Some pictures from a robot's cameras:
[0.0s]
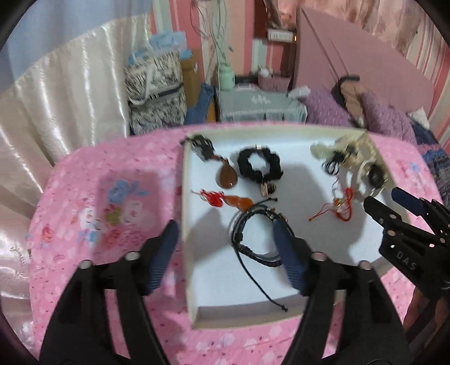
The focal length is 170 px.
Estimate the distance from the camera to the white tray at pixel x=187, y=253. 15.9 cm.
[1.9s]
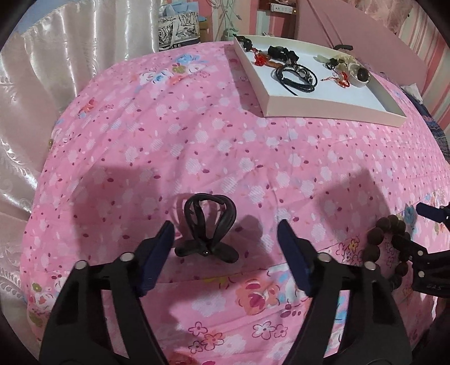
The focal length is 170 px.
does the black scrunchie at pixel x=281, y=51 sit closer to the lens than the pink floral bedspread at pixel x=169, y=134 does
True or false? False.
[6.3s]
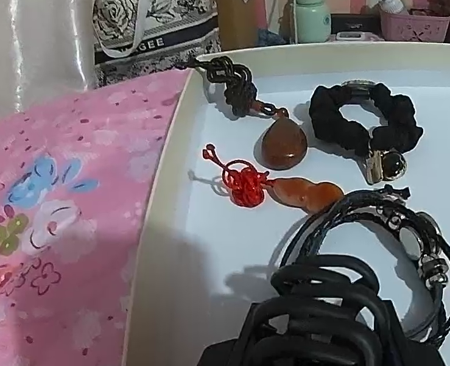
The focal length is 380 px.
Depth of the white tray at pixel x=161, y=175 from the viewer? 15.8 cm.
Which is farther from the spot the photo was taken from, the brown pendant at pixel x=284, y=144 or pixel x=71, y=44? Pixel x=71, y=44.
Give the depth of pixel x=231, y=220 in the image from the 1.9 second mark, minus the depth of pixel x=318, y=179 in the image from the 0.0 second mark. -10.9 cm.
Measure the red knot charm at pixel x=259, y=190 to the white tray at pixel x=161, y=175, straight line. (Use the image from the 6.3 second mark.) 4.6 cm.
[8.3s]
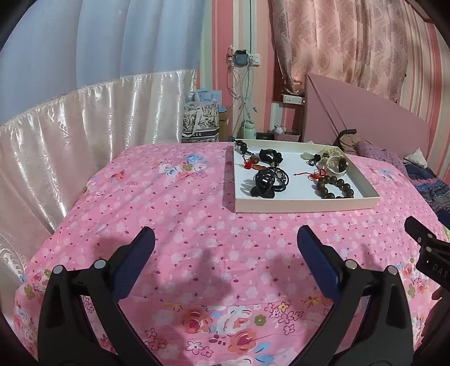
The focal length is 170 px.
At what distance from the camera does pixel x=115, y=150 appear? 46.7 cm.
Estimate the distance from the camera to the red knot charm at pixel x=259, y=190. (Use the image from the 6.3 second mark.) 17.4 cm.
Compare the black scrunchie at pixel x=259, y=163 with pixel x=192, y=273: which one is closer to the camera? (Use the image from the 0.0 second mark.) Pixel x=192, y=273.
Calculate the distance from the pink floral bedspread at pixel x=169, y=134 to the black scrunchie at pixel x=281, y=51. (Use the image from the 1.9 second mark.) 29.3 cm.
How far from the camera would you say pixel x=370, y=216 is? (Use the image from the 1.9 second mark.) 13.9 cm.
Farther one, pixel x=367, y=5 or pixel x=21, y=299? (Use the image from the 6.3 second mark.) Pixel x=367, y=5.
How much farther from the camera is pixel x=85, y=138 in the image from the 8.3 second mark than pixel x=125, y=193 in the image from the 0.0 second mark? 10.3 cm.
